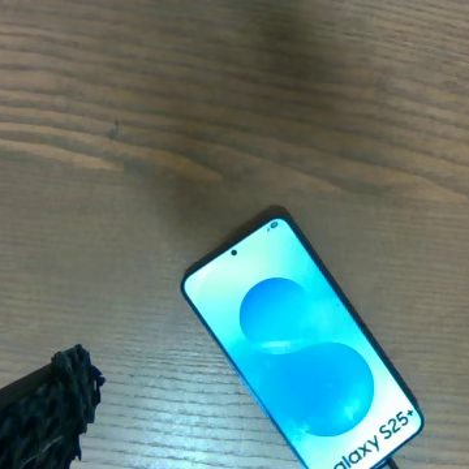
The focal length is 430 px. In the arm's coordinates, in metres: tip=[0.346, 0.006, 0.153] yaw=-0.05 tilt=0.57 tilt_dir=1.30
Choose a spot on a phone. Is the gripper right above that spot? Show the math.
Phone: pixel (269, 301)
Where the gripper would land: (256, 318)
Gap right in the picture: about 0.007 m
Gap up in the picture: about 0.009 m
Picture right, in the arm's axes = (cos(yaw), sin(yaw)) = (cos(-0.05), sin(-0.05)) = (0.999, -0.050)
Picture up, in the arm's axes = (-sin(yaw), cos(yaw)) = (0.050, 0.999)
Move = gap right * picture right + gap up * picture up = 0.007 * (0.999, -0.050) + 0.009 * (0.050, 0.999) = (0.007, 0.009) m
Target = tip + move = (0.346, 0.006) + (0.007, 0.009) = (0.353, 0.015) m
Distance to move = sqrt(0.007^2 + 0.009^2) = 0.011 m
Lined up (within 0.02 m)? 0.011 < 0.02, so yes
